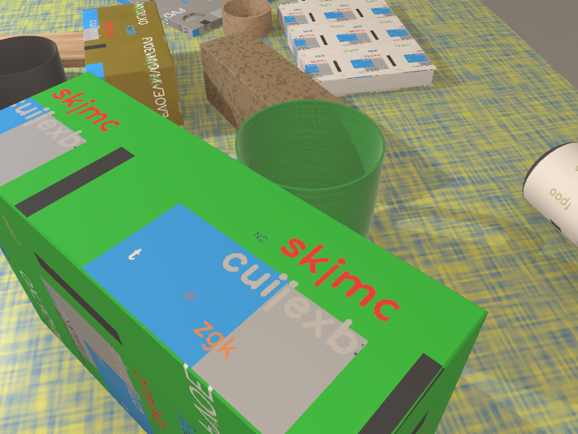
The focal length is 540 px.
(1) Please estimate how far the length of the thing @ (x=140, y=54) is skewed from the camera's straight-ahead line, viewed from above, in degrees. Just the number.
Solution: 16
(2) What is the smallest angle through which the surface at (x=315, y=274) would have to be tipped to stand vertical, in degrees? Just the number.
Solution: 90
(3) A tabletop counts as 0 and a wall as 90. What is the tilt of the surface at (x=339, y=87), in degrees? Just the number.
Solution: 90
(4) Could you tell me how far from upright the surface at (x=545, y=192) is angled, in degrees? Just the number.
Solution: 11
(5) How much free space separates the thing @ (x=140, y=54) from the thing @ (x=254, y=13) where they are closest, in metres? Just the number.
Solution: 0.08
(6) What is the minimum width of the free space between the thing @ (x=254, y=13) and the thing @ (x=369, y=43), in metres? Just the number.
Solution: 0.01
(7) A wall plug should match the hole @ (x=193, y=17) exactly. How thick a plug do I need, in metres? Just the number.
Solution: 0.03
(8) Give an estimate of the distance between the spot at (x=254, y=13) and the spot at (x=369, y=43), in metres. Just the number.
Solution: 0.16
